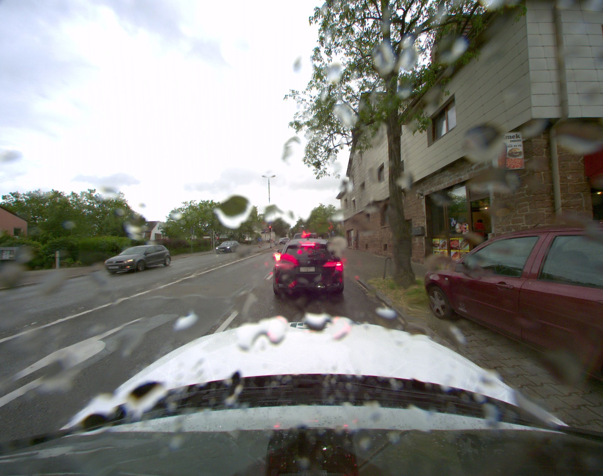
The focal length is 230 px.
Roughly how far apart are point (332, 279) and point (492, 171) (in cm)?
465

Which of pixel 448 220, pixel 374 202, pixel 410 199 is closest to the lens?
pixel 448 220

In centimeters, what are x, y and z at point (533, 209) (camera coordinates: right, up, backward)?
(536, 62, -530)

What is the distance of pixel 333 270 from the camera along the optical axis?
5401 mm

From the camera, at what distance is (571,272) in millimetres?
2232

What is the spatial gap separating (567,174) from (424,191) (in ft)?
15.1

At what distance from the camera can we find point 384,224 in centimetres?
1491

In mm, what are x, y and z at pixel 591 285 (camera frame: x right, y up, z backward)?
(2370, -401, -1868)

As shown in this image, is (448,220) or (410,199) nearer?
(448,220)

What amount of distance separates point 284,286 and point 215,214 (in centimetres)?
5516

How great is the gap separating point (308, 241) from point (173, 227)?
5760cm

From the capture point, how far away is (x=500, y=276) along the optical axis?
2.64 m

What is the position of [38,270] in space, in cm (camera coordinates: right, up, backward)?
(-1759, -221, -1482)

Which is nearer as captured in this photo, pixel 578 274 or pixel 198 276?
pixel 578 274

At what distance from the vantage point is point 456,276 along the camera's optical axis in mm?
3347

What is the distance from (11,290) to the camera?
8.52 meters

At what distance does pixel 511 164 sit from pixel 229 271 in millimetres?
10469

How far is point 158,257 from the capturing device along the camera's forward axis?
13.7 meters

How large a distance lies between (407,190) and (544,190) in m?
6.16

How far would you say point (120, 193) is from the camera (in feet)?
182

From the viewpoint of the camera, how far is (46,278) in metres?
11.1

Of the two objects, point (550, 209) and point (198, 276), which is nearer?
point (550, 209)

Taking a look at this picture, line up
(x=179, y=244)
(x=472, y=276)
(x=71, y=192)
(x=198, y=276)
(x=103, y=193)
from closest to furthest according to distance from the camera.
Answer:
(x=472, y=276)
(x=198, y=276)
(x=179, y=244)
(x=71, y=192)
(x=103, y=193)
